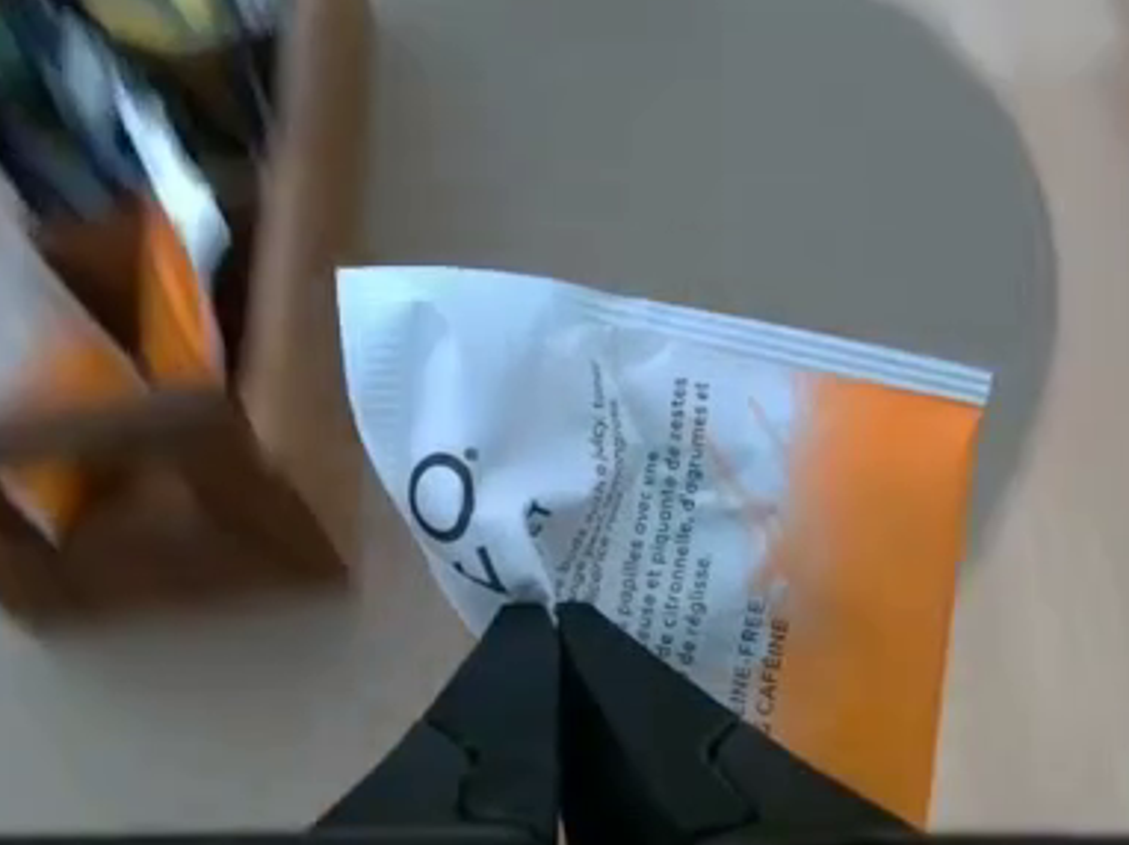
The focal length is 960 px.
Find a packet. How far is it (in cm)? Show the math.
Location: (678, 465)
Edges: (383, 483), (954, 595)
Span in the image = sqrt((954 - 383)^2 + (595 - 483)^2) = 582 px
Actual span ≈ 6.9 cm
Depth = focal length * actual span / span in the image = 960 * 6.9 / 582 = 11.4 cm
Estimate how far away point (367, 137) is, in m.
0.301
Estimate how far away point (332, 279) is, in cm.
23.7
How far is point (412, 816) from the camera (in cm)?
6.1
